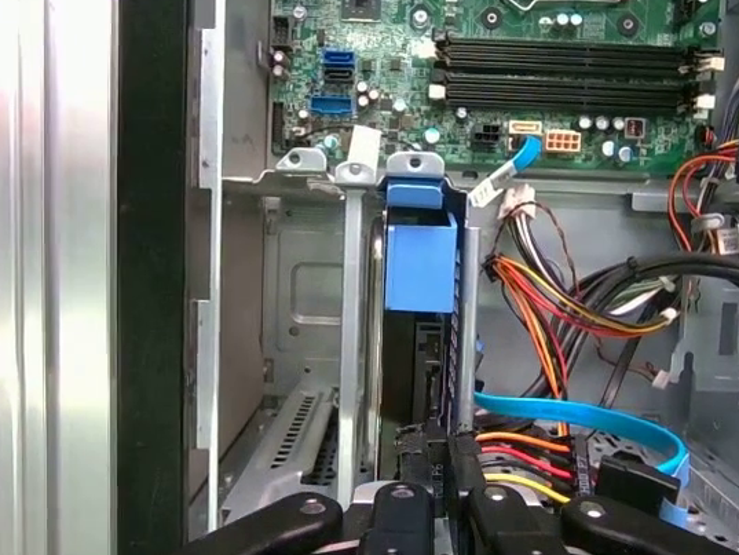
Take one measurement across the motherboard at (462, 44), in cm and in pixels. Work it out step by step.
Actual size ≈ 24.4 cm
Endpoints: (270, 44), (717, 44)
Size in the image = 717 − 270 = 447 px
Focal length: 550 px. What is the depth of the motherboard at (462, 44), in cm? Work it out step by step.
Depth = focal length × actual size / size in the image = 550 × 24.4 / 447 = 30.0 cm
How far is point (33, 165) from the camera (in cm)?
14.9
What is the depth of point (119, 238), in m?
0.150
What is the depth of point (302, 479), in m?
0.212
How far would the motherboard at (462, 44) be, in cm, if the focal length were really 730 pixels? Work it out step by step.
Depth = focal length × actual size / size in the image = 730 × 24.4 / 447 = 39.8 cm
